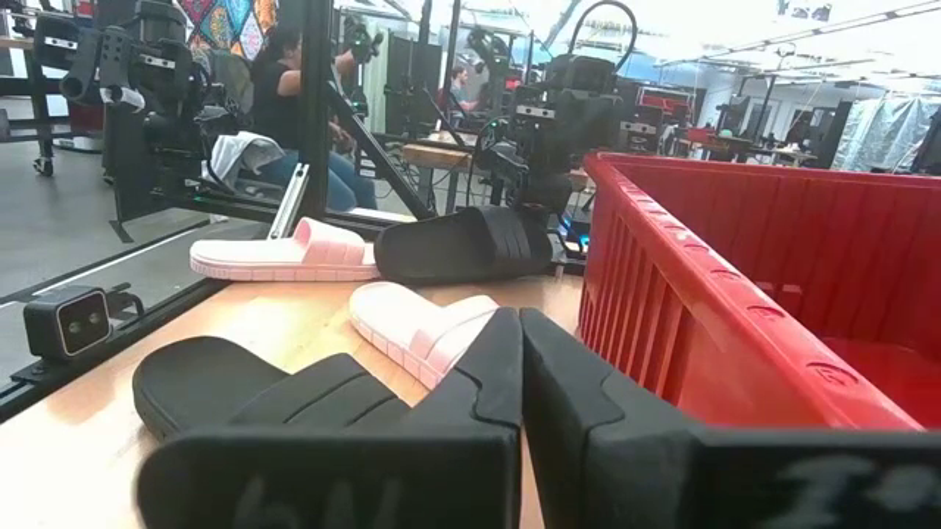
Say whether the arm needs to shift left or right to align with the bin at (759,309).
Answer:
right
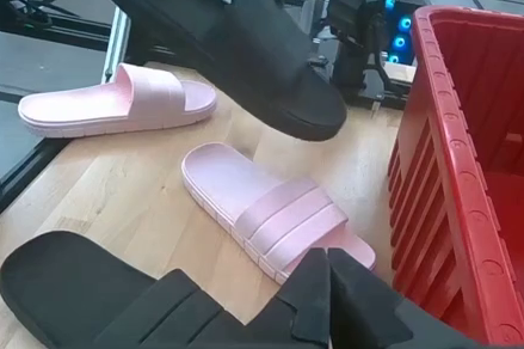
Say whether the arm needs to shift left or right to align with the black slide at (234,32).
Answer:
left
